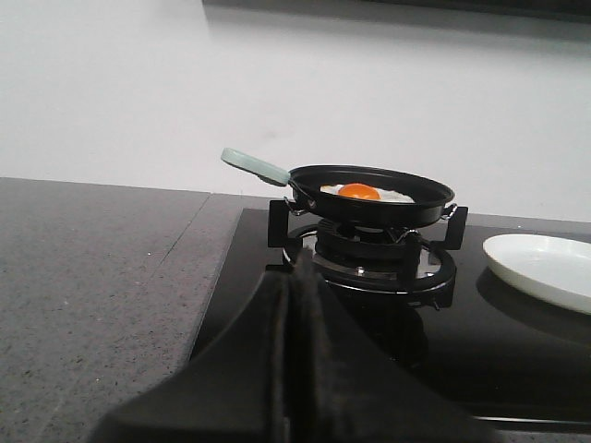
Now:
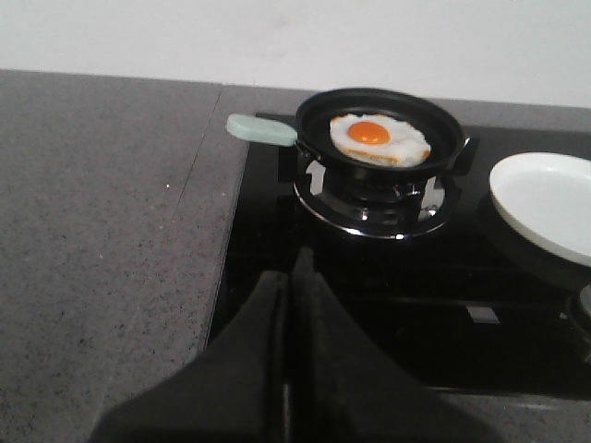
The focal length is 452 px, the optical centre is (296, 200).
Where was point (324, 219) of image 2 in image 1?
hidden
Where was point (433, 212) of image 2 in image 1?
[431, 274]
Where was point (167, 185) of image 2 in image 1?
[148, 254]
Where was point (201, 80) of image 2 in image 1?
[190, 190]
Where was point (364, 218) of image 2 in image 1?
[360, 273]
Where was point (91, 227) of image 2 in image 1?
[59, 280]
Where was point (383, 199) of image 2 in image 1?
[379, 256]
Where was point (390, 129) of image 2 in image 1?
[379, 192]
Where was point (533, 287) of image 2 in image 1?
[553, 335]
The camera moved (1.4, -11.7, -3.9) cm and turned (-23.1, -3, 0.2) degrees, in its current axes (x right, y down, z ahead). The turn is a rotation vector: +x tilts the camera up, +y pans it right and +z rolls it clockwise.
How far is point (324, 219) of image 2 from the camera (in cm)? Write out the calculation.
Same point in image 1: hidden, so can't triangulate
Estimated depth ≈ 44.4 cm
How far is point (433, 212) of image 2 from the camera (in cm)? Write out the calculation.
Same point in image 1: (431, 274)
Lens distortion: small
With the camera's turn undone = (431, 274) rotated by (23.1, 3, -0.2) degrees = (460, 88)
Disparity in y = 88 − 212 = -124 px
Pixels from centre = 88 − 200 = -112 px
Depth = (focal length × move down − pixels from centre × move ahead) / disparity = (452 × (-11.7) − (-112) × (-3.9)) / (-124) = (-5288.4 − 436.8) / (-124) = -5725.2 / (-124) = 46.2 cm
